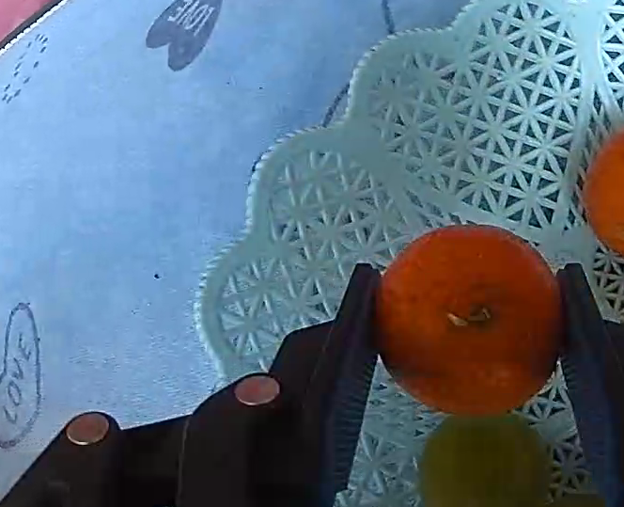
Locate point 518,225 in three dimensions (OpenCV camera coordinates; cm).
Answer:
(6.4, -0.8, 17.3)

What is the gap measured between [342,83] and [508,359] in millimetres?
171

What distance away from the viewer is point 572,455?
0.143 meters

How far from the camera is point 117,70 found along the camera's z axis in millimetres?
353

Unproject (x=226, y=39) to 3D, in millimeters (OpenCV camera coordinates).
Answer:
(-51, -113, 299)

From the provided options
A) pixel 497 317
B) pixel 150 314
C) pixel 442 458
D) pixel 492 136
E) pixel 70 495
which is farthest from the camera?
pixel 150 314

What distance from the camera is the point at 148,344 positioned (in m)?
0.252

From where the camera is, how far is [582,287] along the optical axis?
3.99 inches

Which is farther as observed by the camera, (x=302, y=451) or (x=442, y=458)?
(x=442, y=458)

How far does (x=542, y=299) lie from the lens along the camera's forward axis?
102 millimetres

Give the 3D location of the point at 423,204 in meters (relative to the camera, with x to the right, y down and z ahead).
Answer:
(0.034, -0.015, 0.173)

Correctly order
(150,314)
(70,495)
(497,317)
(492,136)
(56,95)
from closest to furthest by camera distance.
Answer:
1. (70,495)
2. (497,317)
3. (492,136)
4. (150,314)
5. (56,95)

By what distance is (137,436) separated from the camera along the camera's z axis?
0.284 feet

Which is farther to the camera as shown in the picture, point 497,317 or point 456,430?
point 456,430

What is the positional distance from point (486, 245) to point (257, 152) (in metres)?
0.165

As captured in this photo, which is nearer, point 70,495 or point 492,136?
point 70,495

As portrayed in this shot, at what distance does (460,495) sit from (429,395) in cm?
4.0

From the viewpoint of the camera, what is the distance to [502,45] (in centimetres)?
15.6

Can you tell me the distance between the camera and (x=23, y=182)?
36.3 centimetres

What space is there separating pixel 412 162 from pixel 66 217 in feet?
0.758

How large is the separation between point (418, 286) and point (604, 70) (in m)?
0.101

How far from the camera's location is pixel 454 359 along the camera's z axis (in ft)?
0.336

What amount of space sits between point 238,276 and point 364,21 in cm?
15.2
